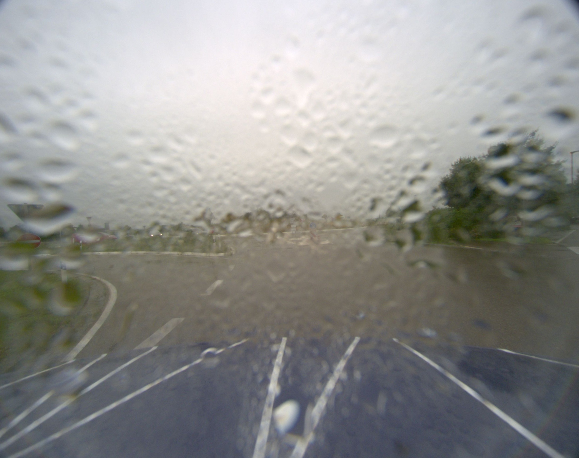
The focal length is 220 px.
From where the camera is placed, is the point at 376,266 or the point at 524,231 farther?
the point at 524,231

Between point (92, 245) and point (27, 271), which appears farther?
point (92, 245)

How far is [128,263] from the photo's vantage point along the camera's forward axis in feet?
43.4

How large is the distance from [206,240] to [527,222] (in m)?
25.1

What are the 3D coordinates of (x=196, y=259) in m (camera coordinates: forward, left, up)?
(14.58, 6.40, -2.06)

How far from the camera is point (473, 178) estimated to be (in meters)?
14.0

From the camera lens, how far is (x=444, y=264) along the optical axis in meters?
8.03

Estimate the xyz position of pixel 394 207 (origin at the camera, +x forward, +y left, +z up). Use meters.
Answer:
(67.37, -32.26, 6.74)

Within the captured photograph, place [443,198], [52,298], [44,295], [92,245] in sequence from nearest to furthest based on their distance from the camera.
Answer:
[52,298]
[44,295]
[443,198]
[92,245]

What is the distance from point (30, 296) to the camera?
23.0ft

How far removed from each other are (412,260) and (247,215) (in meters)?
46.4

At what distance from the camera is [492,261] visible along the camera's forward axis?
26.8 feet

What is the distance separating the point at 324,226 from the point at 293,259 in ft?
91.0

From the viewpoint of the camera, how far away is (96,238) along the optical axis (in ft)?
98.1

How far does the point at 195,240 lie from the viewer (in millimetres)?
20467

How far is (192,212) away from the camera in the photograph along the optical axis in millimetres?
15015

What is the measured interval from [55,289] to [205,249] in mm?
7772

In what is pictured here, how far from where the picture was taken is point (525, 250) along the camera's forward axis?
1000 centimetres

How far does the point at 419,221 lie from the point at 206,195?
21.8 meters

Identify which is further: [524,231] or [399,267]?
[524,231]

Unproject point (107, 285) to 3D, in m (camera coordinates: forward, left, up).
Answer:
(7.83, 6.74, -2.10)

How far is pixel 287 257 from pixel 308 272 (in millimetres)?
4009

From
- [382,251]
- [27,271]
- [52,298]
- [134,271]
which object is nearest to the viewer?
[52,298]
